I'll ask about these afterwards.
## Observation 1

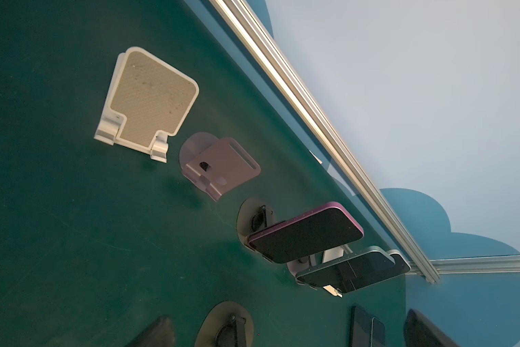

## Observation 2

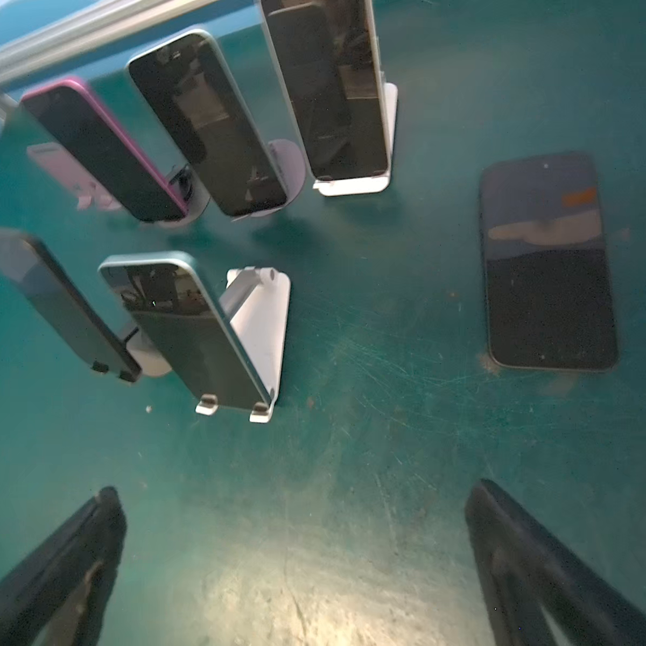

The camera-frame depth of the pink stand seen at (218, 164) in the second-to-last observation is 0.275 metres.
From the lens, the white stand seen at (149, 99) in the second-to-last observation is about 0.221 metres away.
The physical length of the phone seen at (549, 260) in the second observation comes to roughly 0.149 metres.
